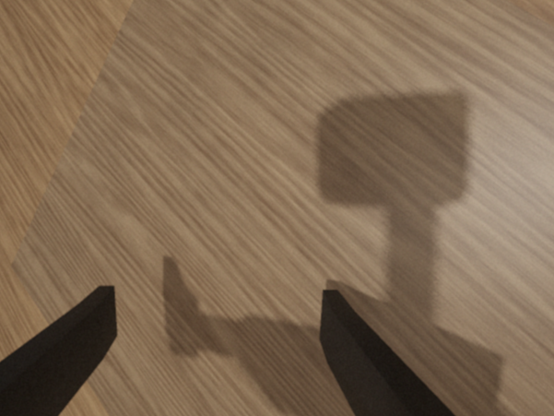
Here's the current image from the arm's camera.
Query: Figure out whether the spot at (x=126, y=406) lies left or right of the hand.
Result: left
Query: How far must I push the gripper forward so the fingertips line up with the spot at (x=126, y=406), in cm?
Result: approximately 7cm
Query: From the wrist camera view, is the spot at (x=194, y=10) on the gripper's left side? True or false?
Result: true
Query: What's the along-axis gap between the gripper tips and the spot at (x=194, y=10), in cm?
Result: approximately 7cm
